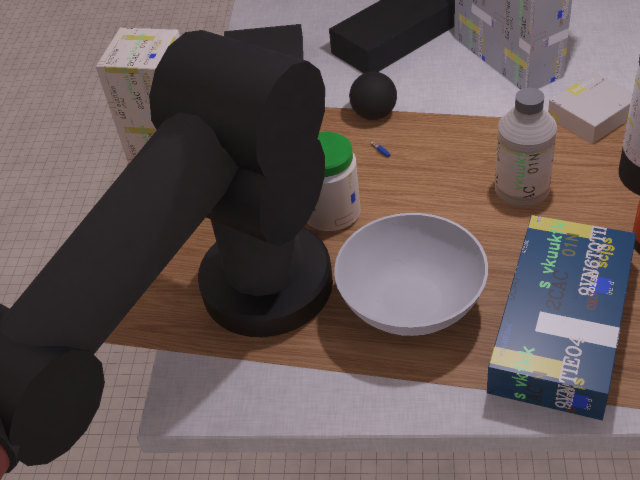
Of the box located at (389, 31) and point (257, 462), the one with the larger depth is point (257, 462).
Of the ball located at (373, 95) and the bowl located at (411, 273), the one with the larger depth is the ball.
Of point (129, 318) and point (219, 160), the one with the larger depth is point (129, 318).
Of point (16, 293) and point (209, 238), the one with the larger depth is point (16, 293).
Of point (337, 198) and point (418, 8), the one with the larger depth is point (418, 8).
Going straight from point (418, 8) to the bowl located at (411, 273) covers 46 cm.
